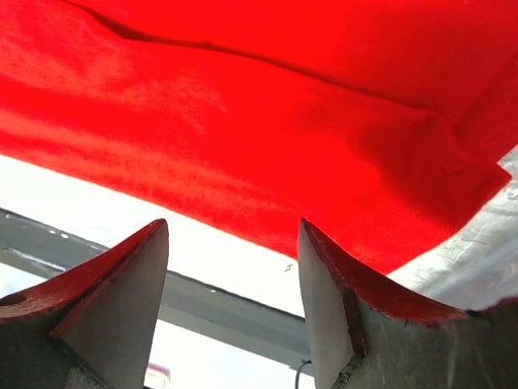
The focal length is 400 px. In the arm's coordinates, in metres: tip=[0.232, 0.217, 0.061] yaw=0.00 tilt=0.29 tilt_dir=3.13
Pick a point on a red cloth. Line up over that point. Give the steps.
Red cloth: at (250, 85)
Spot straight below the gripper: (264, 143)
Error right in the picture ~ -0.006 m
Error up in the picture ~ 0.030 m
Picture right, in the arm's axes = (cos(yaw), sin(yaw)) = (cos(0.00), sin(0.00)) = (1.000, 0.000)
Picture up, in the arm's axes = (-sin(yaw), cos(yaw)) = (0.000, 1.000)
Move = error right * picture right + error up * picture up = -0.006 * (1.000, 0.000) + 0.030 * (0.000, 1.000) = (-0.006, 0.030) m
Target = tip + move = (0.232, 0.217) + (-0.006, 0.030) = (0.226, 0.247) m
Distance to move = sqrt((-0.006)**2 + 0.030**2) = 0.031 m
Already lined up (within 0.02 m)? 0.031 >= 0.02, so no
